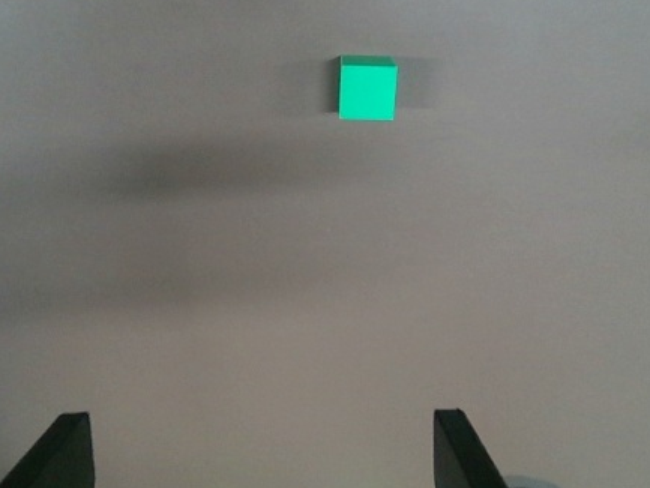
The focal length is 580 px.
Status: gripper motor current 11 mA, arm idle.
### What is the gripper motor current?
The gripper motor current is 11 mA.

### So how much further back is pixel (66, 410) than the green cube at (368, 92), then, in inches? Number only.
7.1

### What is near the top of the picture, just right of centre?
It's a small green cube.

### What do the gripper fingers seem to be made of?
They look like dark plastic.

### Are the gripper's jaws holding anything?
No, there is nothing between the jaws.

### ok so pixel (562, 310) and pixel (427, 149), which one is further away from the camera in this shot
pixel (562, 310)

